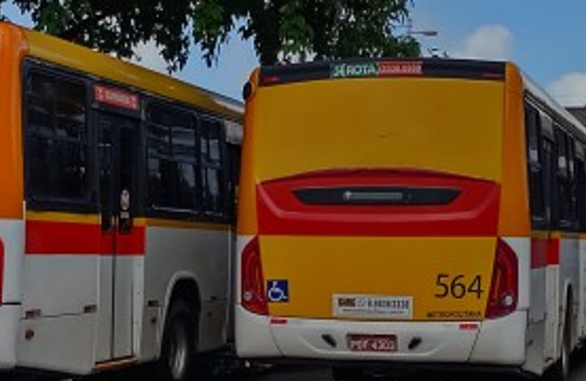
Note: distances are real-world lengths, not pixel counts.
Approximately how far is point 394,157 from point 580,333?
575 centimetres

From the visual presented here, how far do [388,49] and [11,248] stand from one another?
10.7 metres

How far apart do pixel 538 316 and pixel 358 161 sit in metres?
2.24

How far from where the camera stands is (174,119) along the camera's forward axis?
16.0 meters

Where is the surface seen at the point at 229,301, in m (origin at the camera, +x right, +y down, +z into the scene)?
(-0.74, 1.30, 17.79)

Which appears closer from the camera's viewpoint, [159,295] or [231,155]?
[159,295]

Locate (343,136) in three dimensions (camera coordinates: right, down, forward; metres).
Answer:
(0.45, -0.48, 13.55)

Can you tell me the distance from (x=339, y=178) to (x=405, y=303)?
1.25m

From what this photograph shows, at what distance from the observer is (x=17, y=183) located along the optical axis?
12.1 metres

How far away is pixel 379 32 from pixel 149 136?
275 inches

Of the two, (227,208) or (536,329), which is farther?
(227,208)

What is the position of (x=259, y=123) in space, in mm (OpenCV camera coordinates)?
(-308, -606, 13868)

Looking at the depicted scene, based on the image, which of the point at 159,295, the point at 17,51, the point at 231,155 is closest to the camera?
the point at 17,51

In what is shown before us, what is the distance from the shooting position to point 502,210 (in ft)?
43.1

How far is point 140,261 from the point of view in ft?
48.5

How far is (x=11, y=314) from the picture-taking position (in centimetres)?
1205

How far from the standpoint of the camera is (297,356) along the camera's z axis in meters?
13.5

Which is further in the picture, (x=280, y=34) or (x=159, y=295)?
(x=280, y=34)

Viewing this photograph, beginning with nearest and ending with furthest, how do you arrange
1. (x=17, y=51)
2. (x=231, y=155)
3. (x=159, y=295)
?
(x=17, y=51), (x=159, y=295), (x=231, y=155)

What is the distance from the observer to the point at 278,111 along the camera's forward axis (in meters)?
13.8

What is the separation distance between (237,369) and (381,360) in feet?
20.0

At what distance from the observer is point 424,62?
13393 millimetres

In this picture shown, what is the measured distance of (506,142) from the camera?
13.3 metres
